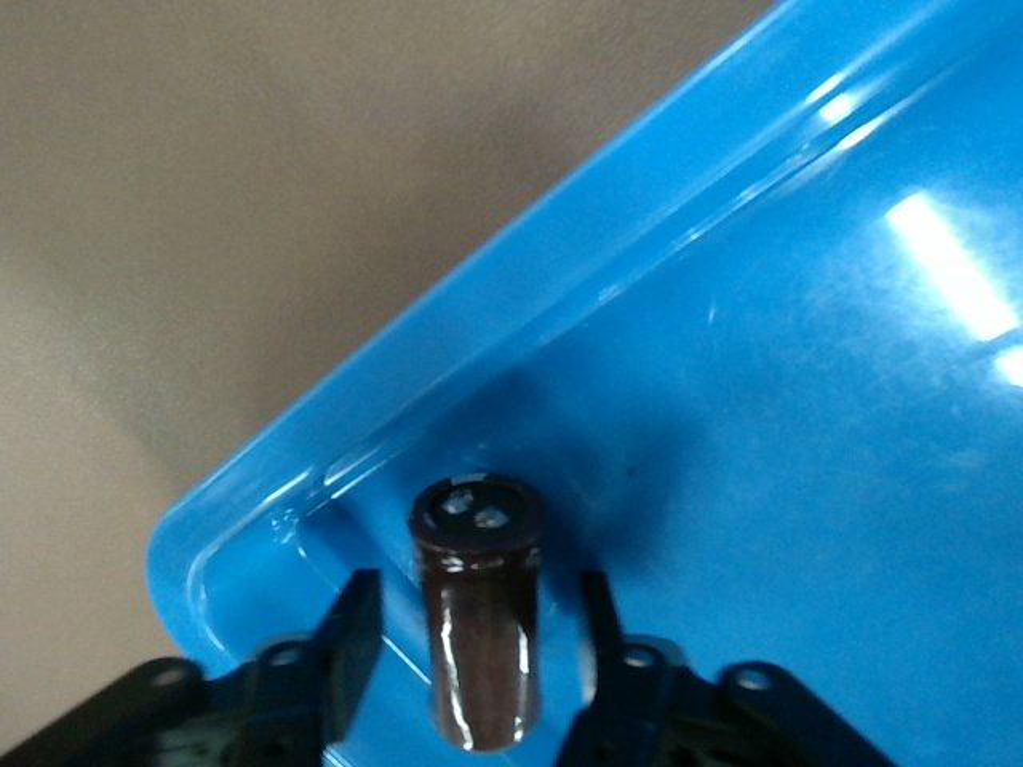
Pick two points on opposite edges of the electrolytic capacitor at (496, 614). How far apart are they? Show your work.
Physical size ≈ 2.3 cm
Endpoints: (425, 614), (537, 614)
Size in pixels = 537 − 425 = 112 px
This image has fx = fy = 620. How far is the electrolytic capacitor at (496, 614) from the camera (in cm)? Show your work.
Distance = focal length × physical size ÷ size in pixels = 620 × 2.3 ÷ 112 = 12.7 cm
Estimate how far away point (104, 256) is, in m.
0.146
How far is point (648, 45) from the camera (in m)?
0.106
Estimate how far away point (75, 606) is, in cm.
20.4
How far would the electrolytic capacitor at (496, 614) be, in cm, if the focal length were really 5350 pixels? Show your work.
Distance = focal length × physical size ÷ size in pixels = 5350 × 2.3 ÷ 112 = 109.9 cm
